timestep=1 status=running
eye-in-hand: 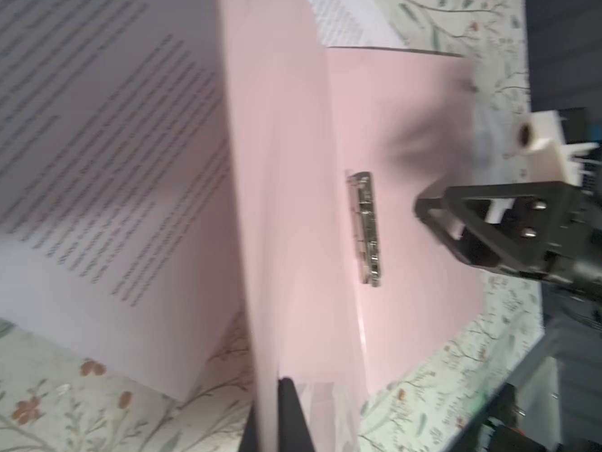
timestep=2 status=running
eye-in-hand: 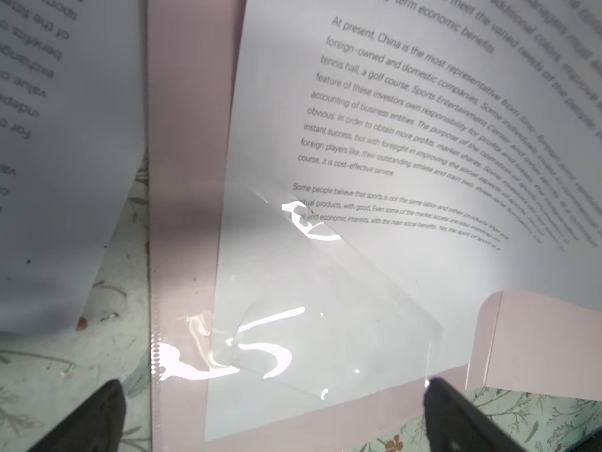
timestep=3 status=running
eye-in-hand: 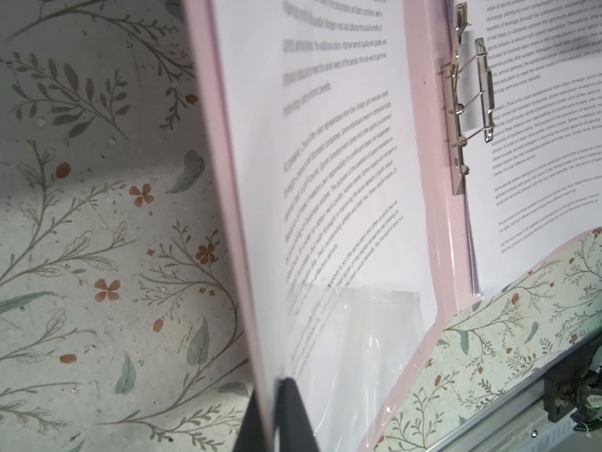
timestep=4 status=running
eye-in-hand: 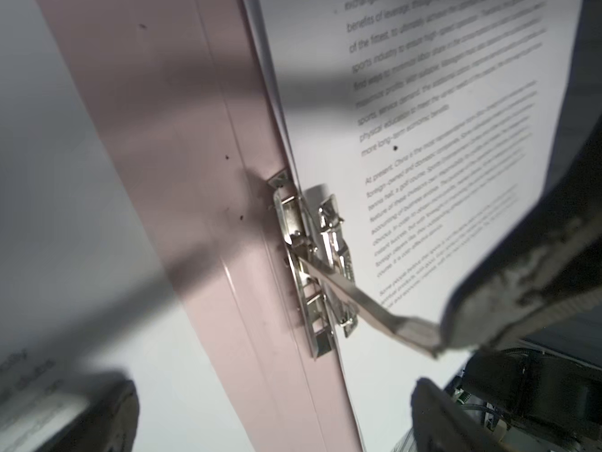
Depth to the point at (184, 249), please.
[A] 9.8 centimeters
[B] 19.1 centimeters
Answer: [A]
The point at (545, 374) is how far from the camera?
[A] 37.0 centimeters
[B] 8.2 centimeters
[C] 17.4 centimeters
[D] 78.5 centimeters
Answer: [A]
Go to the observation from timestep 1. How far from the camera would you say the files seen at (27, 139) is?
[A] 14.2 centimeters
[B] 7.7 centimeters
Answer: [A]
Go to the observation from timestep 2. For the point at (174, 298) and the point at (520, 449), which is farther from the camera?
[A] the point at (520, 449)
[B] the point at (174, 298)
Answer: [B]
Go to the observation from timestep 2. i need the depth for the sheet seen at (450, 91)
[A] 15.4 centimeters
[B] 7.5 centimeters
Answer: [A]
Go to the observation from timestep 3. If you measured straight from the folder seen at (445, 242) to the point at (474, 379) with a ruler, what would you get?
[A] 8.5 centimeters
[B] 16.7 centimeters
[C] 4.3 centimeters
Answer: [B]
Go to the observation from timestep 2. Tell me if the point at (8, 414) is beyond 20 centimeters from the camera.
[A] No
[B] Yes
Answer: [A]
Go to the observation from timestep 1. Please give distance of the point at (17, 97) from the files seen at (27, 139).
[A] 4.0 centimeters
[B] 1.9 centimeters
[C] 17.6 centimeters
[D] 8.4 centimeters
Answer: [B]
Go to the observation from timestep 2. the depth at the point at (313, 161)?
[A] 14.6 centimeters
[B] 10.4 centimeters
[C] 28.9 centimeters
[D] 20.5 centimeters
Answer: [A]
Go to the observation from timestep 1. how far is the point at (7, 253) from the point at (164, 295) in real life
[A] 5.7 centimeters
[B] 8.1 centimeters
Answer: [B]
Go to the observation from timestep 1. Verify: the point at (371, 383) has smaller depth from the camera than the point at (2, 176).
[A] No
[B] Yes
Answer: [A]
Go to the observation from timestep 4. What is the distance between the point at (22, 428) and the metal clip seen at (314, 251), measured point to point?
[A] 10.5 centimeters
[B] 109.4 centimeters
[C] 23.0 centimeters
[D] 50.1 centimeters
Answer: [A]
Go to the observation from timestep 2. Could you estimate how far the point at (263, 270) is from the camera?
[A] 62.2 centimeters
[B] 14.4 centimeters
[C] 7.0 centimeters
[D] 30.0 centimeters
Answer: [B]
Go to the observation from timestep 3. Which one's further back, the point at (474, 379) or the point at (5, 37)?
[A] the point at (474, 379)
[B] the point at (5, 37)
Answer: [A]
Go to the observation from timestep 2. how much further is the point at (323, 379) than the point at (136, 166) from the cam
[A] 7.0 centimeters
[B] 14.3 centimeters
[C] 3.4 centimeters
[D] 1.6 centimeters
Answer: [A]
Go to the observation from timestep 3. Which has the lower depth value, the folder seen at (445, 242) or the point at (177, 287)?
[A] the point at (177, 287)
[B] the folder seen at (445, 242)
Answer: [A]
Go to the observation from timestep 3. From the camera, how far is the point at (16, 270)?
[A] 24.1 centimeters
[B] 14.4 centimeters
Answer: [B]
